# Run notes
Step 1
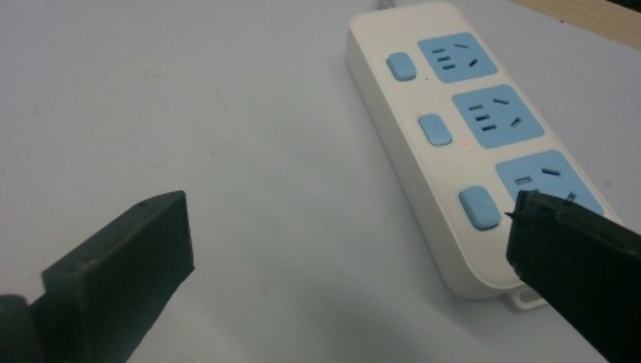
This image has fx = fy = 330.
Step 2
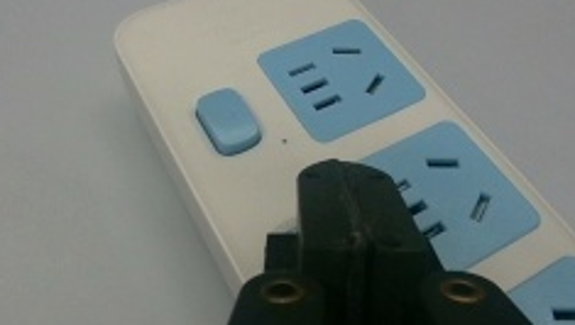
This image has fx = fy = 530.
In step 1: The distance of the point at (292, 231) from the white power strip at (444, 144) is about eight centimetres.
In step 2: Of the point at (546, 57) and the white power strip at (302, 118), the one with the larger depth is the point at (546, 57).
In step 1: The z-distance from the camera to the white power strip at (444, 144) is fifteen centimetres.
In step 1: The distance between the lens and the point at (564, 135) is nineteen centimetres.
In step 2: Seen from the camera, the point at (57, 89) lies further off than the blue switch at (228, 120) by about five centimetres.
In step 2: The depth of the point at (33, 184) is fifteen centimetres.
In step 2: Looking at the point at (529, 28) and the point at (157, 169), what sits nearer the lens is the point at (157, 169).
